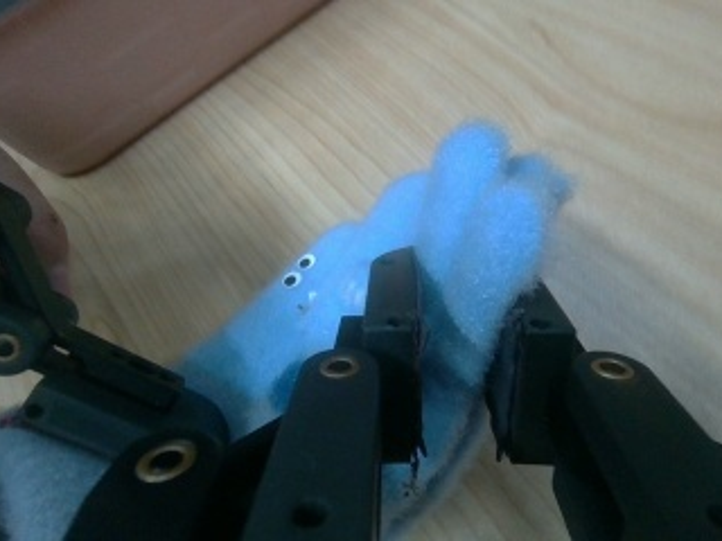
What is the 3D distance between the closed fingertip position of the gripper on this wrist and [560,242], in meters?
0.070

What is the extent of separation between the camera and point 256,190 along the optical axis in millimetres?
214

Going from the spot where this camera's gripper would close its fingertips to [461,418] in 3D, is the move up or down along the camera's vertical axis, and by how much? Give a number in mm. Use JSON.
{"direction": "down", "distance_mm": 21}

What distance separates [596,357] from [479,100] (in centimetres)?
15.4

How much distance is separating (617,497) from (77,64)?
24.9 cm

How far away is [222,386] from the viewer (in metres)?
0.101

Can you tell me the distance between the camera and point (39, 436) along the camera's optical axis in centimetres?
9.0

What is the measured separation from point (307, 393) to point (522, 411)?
35mm

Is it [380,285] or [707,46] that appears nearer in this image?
[380,285]

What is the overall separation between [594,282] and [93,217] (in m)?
0.218

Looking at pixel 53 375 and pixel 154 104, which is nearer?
pixel 53 375

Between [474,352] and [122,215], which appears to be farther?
[122,215]

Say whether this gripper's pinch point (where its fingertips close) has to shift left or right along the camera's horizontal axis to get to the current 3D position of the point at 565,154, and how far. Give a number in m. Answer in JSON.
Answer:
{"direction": "right", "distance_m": 0.057}

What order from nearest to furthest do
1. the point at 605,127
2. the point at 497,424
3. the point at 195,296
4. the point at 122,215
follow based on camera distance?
the point at 497,424 → the point at 605,127 → the point at 195,296 → the point at 122,215

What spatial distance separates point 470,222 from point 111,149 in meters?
0.222

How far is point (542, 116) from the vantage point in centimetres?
18.5

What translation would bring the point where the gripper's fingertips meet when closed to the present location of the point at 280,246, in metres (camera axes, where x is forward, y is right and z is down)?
(0.083, -0.048, -0.016)

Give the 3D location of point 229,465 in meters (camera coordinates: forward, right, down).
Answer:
(0.062, -0.016, 0.024)

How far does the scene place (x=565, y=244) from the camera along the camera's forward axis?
157mm

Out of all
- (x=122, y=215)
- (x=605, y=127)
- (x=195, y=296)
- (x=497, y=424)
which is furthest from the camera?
(x=122, y=215)

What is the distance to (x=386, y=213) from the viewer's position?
0.115 meters

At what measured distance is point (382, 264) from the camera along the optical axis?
3.73 inches

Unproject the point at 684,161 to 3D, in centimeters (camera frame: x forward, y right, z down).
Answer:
(15.8, 11.0, -3.7)

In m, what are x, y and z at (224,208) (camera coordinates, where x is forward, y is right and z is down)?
(0.214, -0.058, -0.026)

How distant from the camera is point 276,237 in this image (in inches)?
7.78

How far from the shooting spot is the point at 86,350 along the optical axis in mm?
98

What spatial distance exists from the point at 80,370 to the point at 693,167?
0.183m
